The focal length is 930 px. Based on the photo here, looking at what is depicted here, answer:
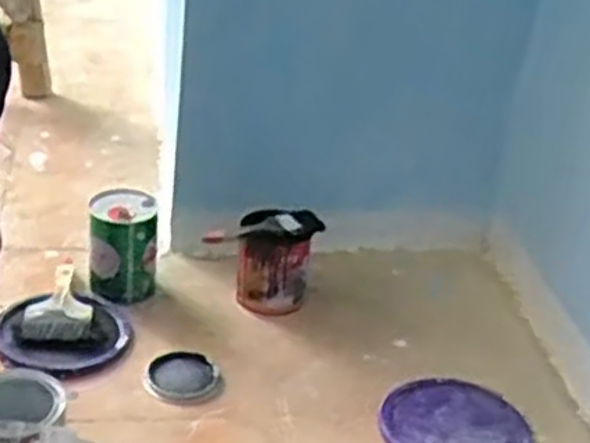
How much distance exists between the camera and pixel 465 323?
1.40 metres

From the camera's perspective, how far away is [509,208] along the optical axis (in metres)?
1.48

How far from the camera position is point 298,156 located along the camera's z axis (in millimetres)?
1545

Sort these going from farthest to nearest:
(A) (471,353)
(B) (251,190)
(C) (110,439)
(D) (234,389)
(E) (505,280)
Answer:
(B) (251,190), (E) (505,280), (A) (471,353), (D) (234,389), (C) (110,439)

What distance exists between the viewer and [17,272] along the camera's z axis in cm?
142.2

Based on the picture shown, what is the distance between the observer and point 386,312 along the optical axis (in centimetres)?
145.1

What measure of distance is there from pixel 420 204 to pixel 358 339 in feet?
1.01

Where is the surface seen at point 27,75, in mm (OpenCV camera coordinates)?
(-566, -308, 1935)

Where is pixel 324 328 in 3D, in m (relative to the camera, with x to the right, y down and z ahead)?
(0.042, 0.152, 1.335)

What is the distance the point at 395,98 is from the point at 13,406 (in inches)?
26.58

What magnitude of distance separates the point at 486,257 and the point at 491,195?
0.12 meters

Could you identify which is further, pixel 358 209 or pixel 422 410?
pixel 358 209

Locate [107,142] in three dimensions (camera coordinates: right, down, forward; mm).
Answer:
(-367, -154, 1807)

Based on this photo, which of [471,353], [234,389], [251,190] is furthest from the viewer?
[251,190]

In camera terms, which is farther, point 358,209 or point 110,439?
point 358,209

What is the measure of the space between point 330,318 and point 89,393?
1.212 ft

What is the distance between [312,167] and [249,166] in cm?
11.7

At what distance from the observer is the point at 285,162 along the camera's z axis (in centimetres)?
156.6

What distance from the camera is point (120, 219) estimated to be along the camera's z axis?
4.211 ft

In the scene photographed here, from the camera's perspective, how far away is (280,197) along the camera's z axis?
5.352ft

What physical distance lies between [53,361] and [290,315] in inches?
13.22

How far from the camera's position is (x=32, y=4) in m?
1.88

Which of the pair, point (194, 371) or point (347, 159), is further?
point (347, 159)
